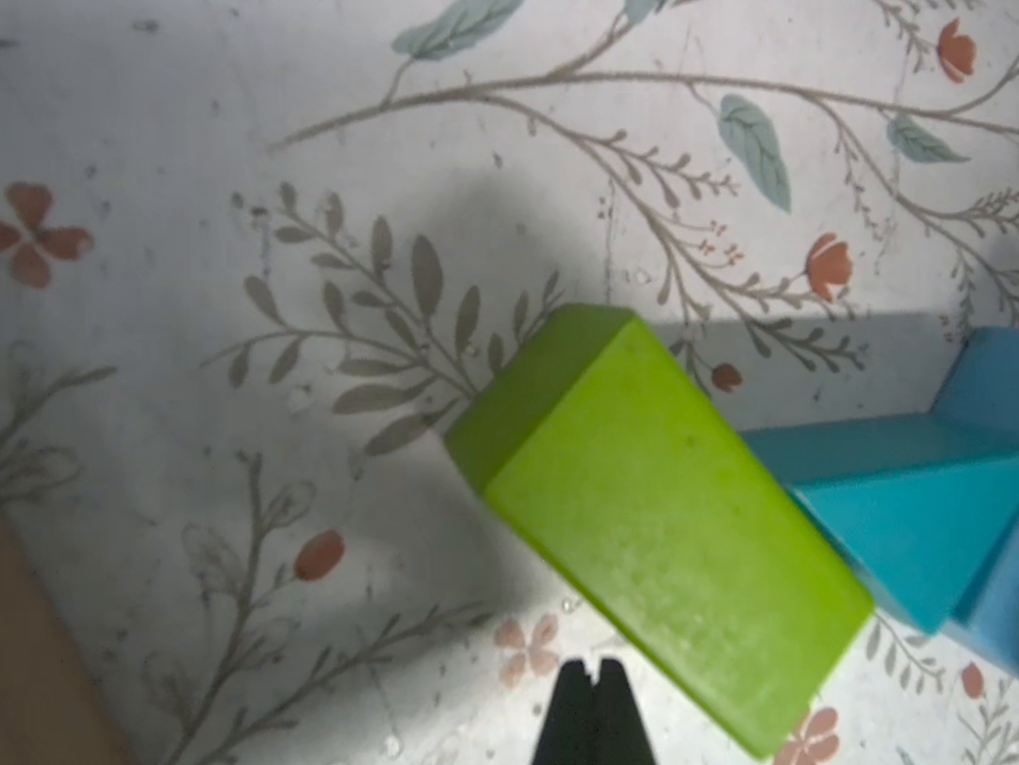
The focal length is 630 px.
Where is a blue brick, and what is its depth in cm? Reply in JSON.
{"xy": [912, 487], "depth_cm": 10.0}
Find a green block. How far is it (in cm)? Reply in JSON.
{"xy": [591, 443], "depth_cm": 7.9}
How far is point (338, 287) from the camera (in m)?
0.09
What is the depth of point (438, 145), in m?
0.10
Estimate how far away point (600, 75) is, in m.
0.10
